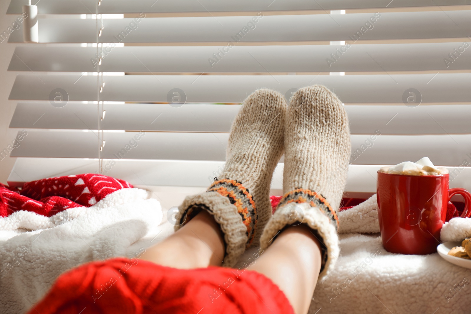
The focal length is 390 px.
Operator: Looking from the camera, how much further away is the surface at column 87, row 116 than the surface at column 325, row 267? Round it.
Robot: 0.25 m
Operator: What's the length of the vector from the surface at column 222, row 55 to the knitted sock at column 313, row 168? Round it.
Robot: 0.24 m
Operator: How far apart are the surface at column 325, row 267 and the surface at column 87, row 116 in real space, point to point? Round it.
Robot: 0.45 m
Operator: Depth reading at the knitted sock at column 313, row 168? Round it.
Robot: 0.49 m
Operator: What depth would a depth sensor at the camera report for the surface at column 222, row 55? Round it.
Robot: 0.61 m
